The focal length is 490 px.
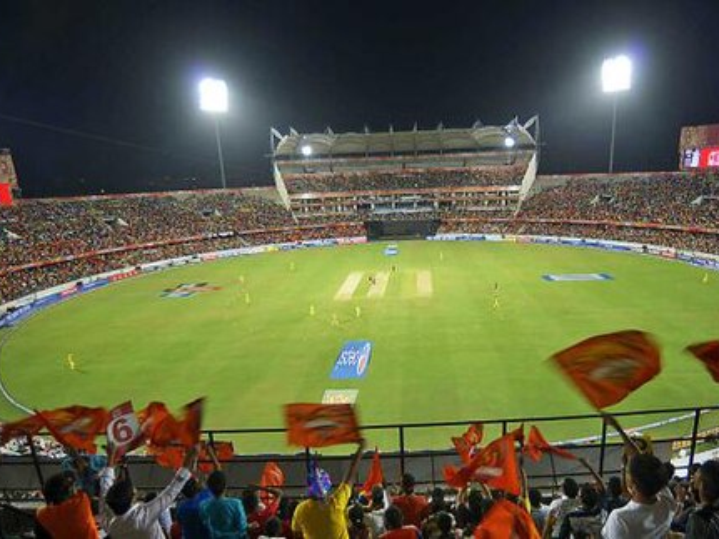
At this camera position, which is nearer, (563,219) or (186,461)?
(186,461)

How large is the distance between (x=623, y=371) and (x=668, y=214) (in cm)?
6134

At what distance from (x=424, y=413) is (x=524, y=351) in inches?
323

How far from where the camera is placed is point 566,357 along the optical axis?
5163 mm

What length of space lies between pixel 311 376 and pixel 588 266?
32.1m

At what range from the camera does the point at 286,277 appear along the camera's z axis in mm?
46069

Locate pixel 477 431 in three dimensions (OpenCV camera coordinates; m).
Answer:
(2.05, 2.79, 8.29)

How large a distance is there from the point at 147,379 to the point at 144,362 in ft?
8.41

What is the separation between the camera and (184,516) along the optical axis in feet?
16.8

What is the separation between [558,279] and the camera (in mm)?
39380

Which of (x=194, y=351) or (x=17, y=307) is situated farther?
(x=17, y=307)

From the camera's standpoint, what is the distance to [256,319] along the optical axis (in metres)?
33.0

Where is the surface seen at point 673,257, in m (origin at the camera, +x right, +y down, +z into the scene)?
(31.09, -1.16, 46.30)

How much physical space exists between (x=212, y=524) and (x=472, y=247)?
56.8 metres

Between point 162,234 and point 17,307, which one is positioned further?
point 162,234

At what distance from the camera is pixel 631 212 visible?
59.7m

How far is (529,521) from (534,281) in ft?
124

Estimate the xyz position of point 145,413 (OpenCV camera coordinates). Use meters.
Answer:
(-3.44, 2.33, 8.21)

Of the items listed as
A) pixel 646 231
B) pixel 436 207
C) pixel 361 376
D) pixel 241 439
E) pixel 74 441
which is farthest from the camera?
pixel 436 207

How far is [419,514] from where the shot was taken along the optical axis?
20.4 ft

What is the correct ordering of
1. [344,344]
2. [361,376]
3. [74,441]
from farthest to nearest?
[344,344] → [361,376] → [74,441]

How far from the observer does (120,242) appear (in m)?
59.7

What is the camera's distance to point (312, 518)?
184 inches
